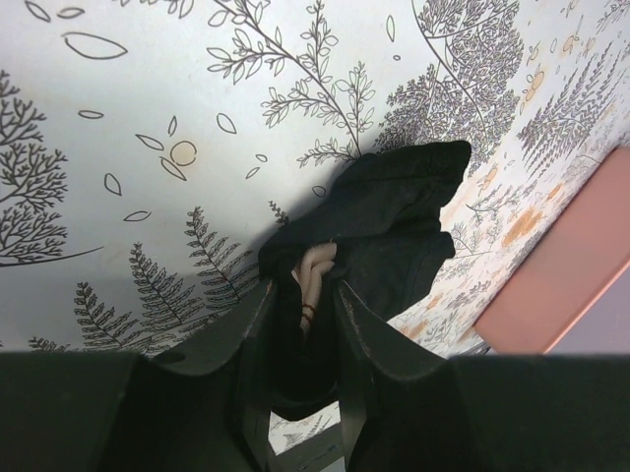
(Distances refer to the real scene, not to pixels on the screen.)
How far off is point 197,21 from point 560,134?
11.68 inches

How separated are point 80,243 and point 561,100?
11.23 inches

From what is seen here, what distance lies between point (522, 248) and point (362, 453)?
1.424ft

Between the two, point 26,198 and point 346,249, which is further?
point 346,249

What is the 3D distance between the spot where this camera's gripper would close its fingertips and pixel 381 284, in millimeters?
45

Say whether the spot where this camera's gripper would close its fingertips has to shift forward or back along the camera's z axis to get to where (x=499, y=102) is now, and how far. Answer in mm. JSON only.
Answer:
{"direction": "forward", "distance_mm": 48}

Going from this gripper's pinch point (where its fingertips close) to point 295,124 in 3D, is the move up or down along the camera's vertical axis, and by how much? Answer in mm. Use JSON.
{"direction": "up", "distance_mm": 54}

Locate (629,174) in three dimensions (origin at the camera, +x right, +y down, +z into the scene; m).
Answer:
(0.356, -0.072, 0.421)

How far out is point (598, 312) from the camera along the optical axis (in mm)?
661

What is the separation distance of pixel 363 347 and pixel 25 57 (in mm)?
86

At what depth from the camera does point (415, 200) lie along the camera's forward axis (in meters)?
0.160

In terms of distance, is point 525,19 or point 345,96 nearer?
point 345,96

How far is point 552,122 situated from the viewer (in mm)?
262

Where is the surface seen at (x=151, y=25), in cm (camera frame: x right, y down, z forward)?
(-3.3, -4.5, 8.0)

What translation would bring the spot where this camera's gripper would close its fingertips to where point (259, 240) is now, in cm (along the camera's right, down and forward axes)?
(-1.6, -1.8, -0.6)

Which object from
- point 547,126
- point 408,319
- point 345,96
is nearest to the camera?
point 345,96

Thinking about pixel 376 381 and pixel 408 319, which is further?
pixel 408 319

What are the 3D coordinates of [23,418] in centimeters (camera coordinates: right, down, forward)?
(-2.2, 1.4, 3.0)

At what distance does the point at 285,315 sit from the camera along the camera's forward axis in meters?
0.134

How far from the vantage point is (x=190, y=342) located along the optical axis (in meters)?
0.084

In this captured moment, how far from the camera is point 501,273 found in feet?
1.476

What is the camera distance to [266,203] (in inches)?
5.25

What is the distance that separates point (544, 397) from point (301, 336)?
10.9 centimetres

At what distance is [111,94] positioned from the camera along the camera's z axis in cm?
8.3

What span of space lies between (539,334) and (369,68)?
463 millimetres

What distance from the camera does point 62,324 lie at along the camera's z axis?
0.110 meters

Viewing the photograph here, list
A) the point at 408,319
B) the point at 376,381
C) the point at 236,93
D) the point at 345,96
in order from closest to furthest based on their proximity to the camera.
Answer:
the point at 376,381, the point at 236,93, the point at 345,96, the point at 408,319
